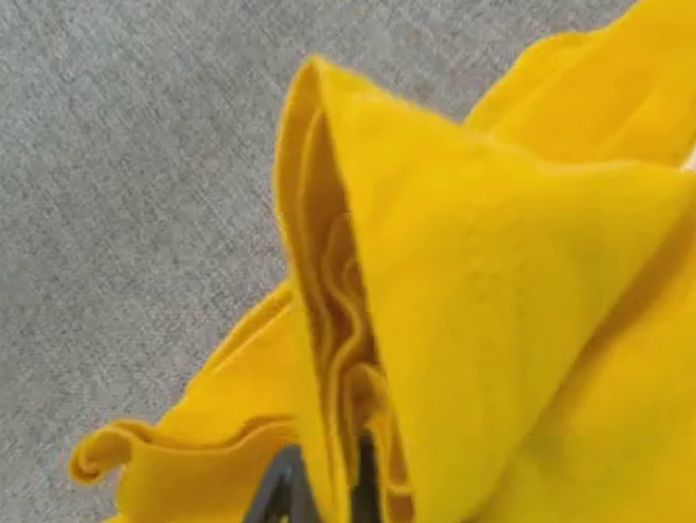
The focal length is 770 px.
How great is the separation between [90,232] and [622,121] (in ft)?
0.357

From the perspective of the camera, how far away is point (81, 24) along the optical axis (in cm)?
18.4

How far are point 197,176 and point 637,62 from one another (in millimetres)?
86

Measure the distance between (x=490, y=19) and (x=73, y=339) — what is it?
0.105 metres

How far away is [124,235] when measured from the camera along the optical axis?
0.163 m

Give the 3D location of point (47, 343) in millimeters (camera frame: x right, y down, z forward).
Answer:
(-65, 18, 162)

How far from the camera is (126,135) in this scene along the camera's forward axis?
17.1cm

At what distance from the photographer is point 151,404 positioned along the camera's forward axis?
14.9 cm

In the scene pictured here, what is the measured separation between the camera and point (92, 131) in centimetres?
17.4

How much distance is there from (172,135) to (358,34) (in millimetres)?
44

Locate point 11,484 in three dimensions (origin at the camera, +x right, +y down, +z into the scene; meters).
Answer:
(-0.071, 0.047, 0.156)

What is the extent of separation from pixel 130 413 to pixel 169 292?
0.084ft

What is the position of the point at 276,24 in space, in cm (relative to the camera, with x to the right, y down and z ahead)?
(-1.5, -4.9, 16.7)

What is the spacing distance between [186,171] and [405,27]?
5.2 cm

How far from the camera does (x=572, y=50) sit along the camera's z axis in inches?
5.09

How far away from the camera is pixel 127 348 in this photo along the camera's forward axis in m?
0.155

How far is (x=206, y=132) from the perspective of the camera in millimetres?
164

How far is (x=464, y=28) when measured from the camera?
15.3cm
